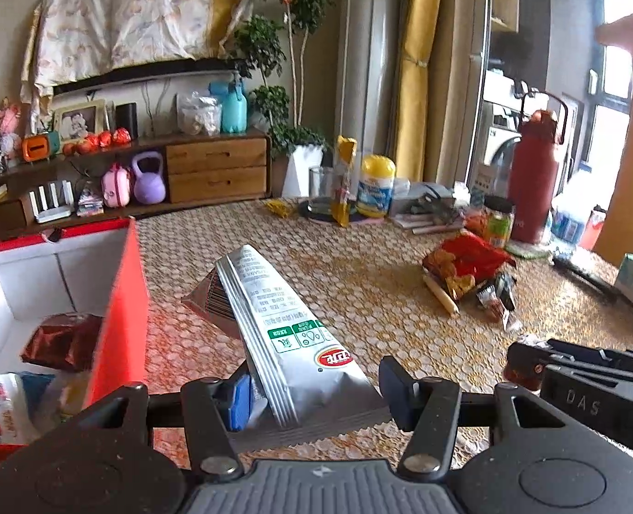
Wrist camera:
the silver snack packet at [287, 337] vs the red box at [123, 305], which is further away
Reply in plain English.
Between the silver snack packet at [287, 337] and the red box at [123, 305], the object deeper in the scene is the red box.
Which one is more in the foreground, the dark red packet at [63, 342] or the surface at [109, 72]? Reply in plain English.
Of the surface at [109, 72] and the dark red packet at [63, 342], the one nearer the lens is the dark red packet at [63, 342].
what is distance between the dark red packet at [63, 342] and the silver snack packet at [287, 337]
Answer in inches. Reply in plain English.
The vector from the dark red packet at [63, 342] to the silver snack packet at [287, 337] has a length of 9.4 in.
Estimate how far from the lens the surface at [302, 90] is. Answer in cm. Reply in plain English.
Seen from the camera, the surface at [302, 90] lies at a depth of 167.5 cm.
